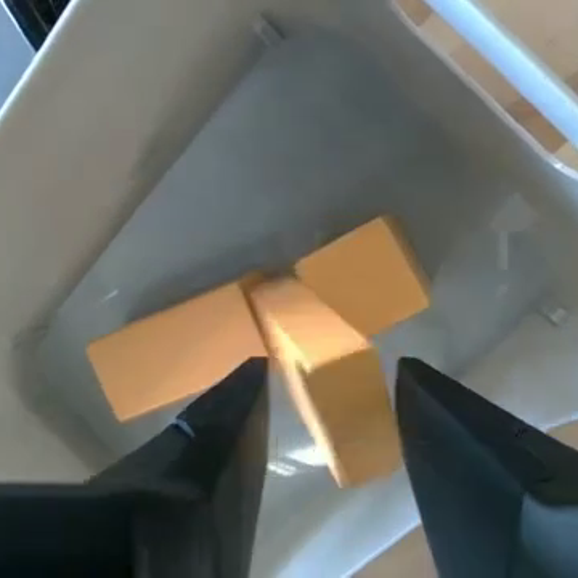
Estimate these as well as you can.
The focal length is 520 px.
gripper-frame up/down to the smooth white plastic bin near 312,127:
4.8 centimeters up
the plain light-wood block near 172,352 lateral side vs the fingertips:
left
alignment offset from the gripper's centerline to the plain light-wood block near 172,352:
4.9 centimeters left; 2.0 centimeters down
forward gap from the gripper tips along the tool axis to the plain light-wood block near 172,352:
5.6 centimeters
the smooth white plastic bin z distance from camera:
17.4 centimeters
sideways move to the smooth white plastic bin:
0.4 centimeters left
